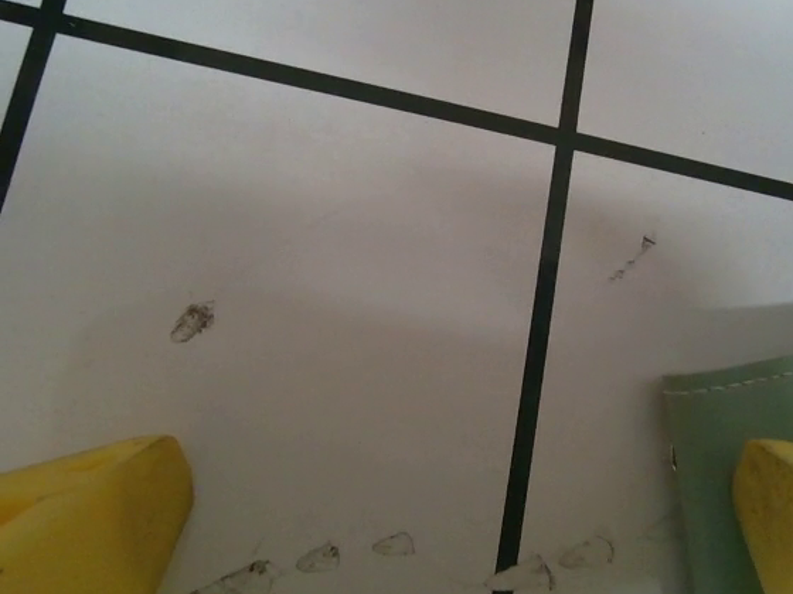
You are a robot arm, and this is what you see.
Query: relative position of the white tile located at column 451, row 10 wrt fingertips in gripper coords
a) left by 0.2 centimeters; up by 6.8 centimeters; forward by 5.6 centimeters
b) left by 0.2 centimeters; down by 6.8 centimeters; forward by 5.6 centimeters
Result: a) left by 0.2 centimeters; up by 6.8 centimeters; forward by 5.6 centimeters
